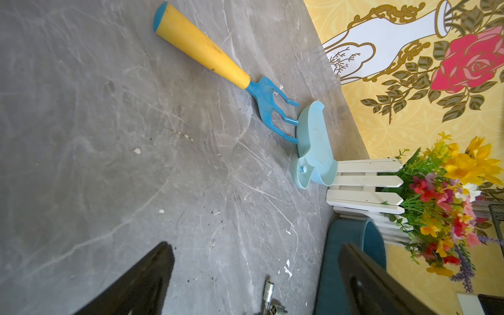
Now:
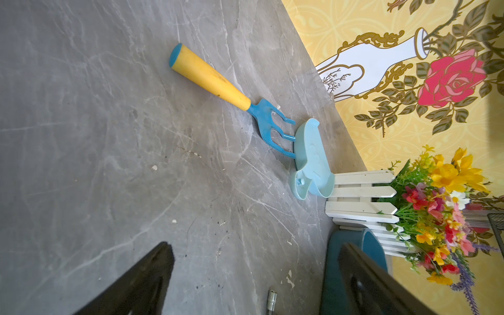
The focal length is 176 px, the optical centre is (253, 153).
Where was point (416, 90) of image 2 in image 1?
[430, 73]
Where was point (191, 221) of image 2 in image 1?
[181, 211]
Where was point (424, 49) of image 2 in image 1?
[446, 25]
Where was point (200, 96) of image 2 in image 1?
[192, 70]
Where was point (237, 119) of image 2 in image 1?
[234, 98]
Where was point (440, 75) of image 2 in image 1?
[459, 56]
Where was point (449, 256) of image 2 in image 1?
[452, 248]
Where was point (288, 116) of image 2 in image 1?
[292, 98]
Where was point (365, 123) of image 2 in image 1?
[371, 108]
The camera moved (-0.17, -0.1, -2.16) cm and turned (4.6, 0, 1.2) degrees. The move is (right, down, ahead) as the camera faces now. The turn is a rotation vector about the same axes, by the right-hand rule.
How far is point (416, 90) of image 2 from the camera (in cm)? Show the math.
Match in image 1: (430, 73)
Lens distortion: small, but non-square pixels can throw off triangulation
Estimated depth ≈ 44.0 cm
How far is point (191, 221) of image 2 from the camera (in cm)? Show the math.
Match in image 1: (181, 211)
Lens distortion: small
Without the rotation = (181, 211) rotated by (-4.6, 0, -1.2) degrees = (180, 229)
Shift in x = 180 - 191 = -11 px
Pixels from centre = 180 - 253 = -73 px
Depth = (focal length * move right - pixels from centre * move ahead) / shift = (176 * (-0.17) - (-73) * (-2.16)) / (-11) = (-29.92 - 157.68) / (-11) = -187.6 / (-11) = 17.1 cm
